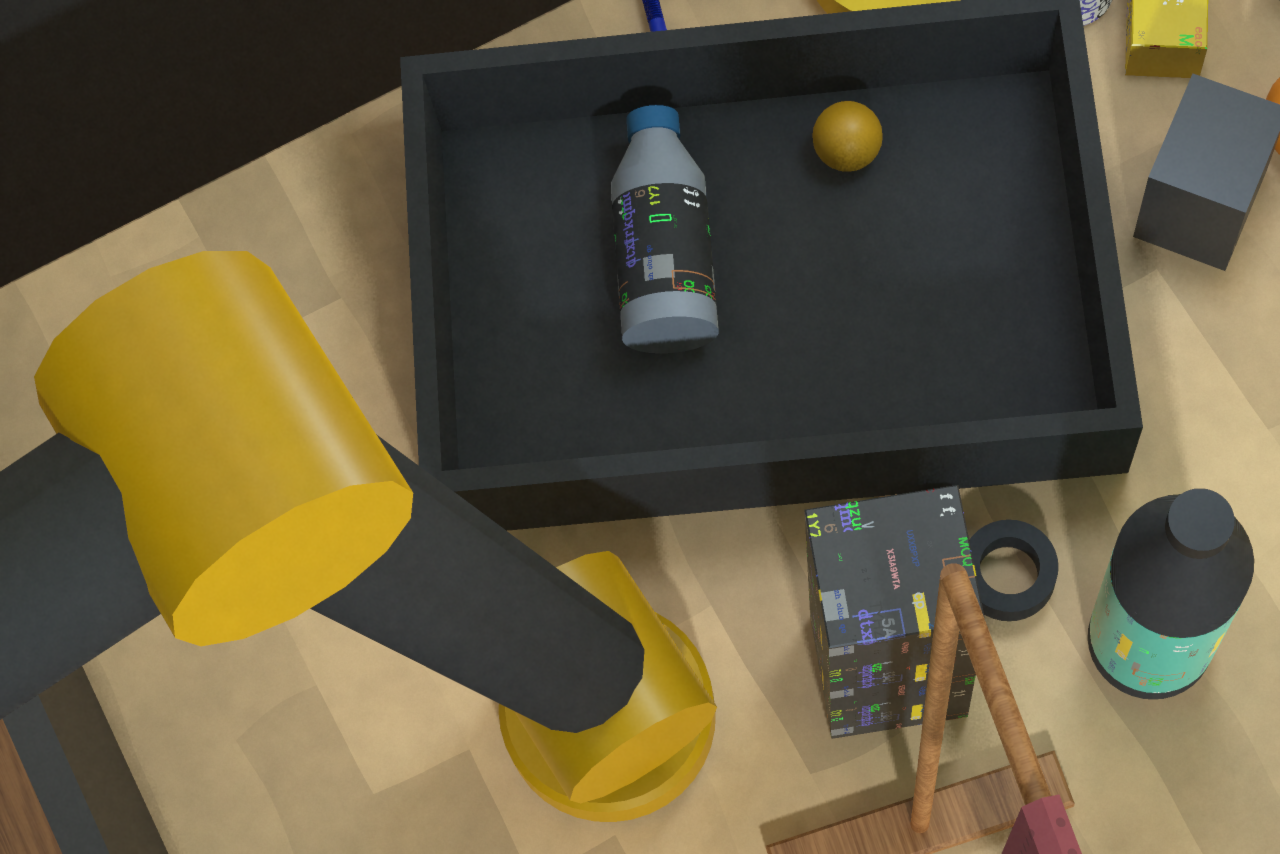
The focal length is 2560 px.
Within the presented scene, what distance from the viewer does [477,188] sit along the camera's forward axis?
1487 millimetres

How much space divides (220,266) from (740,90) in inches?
28.06

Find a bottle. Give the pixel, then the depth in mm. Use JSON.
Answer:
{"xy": [1170, 593], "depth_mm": 1207}

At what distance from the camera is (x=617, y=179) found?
1.435m

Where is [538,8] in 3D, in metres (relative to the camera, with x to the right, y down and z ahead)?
(-0.080, -0.329, 2.013)

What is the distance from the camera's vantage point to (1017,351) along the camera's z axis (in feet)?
4.683

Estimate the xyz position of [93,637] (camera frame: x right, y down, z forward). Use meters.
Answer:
(-0.173, 0.067, 0.811)

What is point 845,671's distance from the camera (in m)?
1.231

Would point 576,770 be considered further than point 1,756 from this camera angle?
No

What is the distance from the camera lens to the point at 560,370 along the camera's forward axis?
1.444 metres

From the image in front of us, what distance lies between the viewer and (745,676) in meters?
1.380

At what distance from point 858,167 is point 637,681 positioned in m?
0.365

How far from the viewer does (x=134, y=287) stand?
2.611ft

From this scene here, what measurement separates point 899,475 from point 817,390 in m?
0.080

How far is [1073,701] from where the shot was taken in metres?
1.361

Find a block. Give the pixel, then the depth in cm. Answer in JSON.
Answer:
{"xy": [1208, 172], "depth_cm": 137.2}

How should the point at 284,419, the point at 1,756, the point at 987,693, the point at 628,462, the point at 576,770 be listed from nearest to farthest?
the point at 284,419
the point at 987,693
the point at 576,770
the point at 628,462
the point at 1,756

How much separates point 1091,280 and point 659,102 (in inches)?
10.88

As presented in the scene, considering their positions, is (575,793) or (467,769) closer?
(575,793)
